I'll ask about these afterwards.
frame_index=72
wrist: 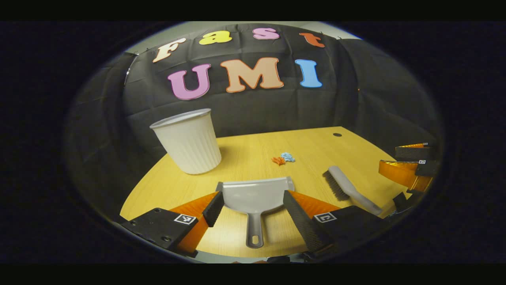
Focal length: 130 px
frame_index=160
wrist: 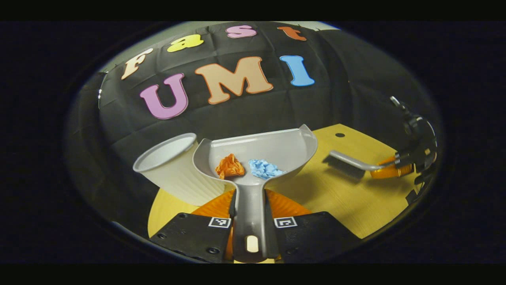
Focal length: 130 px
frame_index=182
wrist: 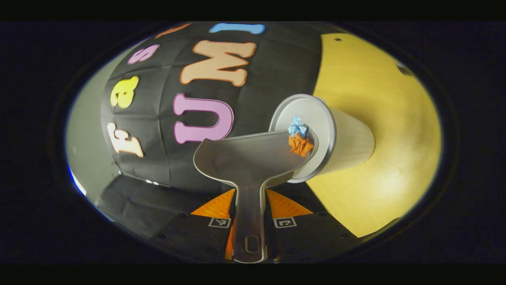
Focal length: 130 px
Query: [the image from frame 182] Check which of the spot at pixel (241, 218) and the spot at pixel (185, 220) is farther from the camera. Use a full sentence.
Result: For the spot at pixel (241, 218) versus the spot at pixel (185, 220), the deeper object is the spot at pixel (241, 218).
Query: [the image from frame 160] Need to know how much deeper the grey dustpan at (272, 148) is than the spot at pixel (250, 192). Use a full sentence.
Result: The extra depth of the grey dustpan at (272, 148) over the spot at pixel (250, 192) is 9.3 centimeters.
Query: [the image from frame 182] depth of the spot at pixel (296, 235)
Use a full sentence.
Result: The z-distance from the camera to the spot at pixel (296, 235) is 5.3 centimeters.
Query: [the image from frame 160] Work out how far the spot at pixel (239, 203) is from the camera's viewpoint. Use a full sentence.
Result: The camera depth at the spot at pixel (239, 203) is 11.1 centimeters.
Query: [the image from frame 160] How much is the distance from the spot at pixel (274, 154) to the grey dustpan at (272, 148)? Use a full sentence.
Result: In the real scene, the spot at pixel (274, 154) and the grey dustpan at (272, 148) are separated by 1.4 centimeters, point to point.
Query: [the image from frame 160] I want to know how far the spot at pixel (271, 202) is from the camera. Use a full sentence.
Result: Along the camera's viewing axis, the spot at pixel (271, 202) is 10.7 centimeters out.
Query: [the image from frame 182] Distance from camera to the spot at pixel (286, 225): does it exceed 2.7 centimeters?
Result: Yes.
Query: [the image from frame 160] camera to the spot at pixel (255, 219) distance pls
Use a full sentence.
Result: The range from the camera to the spot at pixel (255, 219) is 10.0 centimeters.
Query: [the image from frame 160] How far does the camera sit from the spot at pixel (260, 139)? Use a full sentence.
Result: Measured from the camera, the spot at pixel (260, 139) is 24.3 centimeters away.
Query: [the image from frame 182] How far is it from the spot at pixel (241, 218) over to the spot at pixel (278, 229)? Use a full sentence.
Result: The spot at pixel (278, 229) lies at a distance from the spot at pixel (241, 218) of about 3.7 centimeters.
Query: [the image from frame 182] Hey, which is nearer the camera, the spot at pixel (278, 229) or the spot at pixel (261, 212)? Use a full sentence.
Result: Of the spot at pixel (261, 212) and the spot at pixel (278, 229), the one nearer the lens is the spot at pixel (278, 229).
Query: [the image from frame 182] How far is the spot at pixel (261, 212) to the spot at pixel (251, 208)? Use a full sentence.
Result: Between the spot at pixel (261, 212) and the spot at pixel (251, 208), the distance is 1.0 centimeters.
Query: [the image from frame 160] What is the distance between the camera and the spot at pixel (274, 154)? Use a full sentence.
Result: By my estimate, the spot at pixel (274, 154) is 21.6 centimeters from the camera.
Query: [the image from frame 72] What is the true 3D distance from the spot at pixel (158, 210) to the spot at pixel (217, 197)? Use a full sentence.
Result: The distance separating the spot at pixel (158, 210) and the spot at pixel (217, 197) is roughly 7.0 centimeters.
